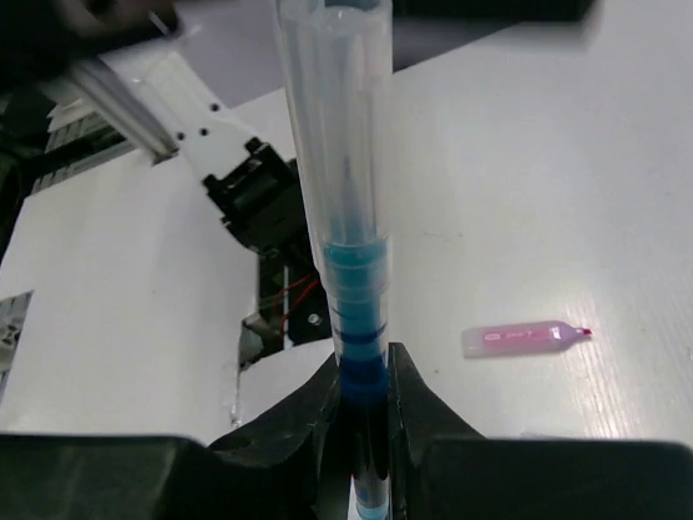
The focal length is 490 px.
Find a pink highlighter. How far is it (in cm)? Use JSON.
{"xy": [542, 337], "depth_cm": 39.4}
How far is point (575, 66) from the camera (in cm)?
52.1
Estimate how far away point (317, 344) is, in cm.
47.7
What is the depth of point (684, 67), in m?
0.47
